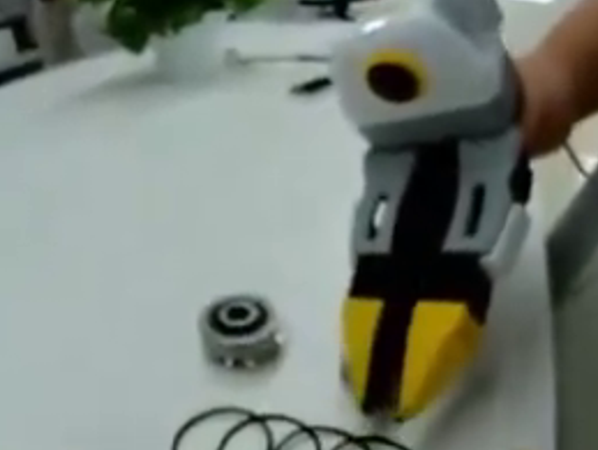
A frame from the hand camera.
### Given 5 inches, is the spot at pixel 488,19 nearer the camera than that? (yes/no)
No

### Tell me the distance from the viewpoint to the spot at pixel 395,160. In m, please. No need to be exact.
I'd say 0.25 metres.

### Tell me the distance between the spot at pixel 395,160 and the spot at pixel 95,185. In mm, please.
It comes to 321 millimetres.

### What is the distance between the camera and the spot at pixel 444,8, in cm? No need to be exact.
Maybe 19 centimetres.

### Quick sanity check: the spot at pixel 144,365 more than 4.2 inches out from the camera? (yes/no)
Yes

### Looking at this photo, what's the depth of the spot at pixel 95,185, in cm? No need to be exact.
The depth is 45 centimetres.

